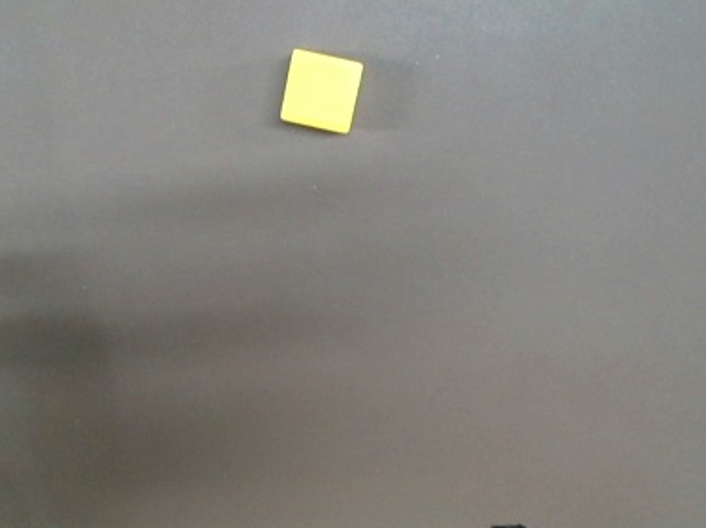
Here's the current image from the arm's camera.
Question: Please report the distance between the lens and the block at 319,90. Measure in metres. Return JSON.
Answer: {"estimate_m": 0.502}

Question: Estimate how far from the lens pixel 563,134 is. Measure in metres. Return JSON.
Answer: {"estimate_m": 0.553}

Question: Give me the depth of pixel 534,490. Measure in metres. Return JSON.
Answer: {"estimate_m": 0.632}

Question: Of pixel 622,13 and pixel 356,433, which one is farther from the camera? Return JSON.
Answer: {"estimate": "pixel 356,433"}

Question: How far away does pixel 494,274 sit from the point where this was shot in metres? Return JSON.
Answer: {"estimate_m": 0.582}

Question: In this picture, how far from the camera is pixel 387,373 in metres? Return JSON.
Answer: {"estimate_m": 0.606}

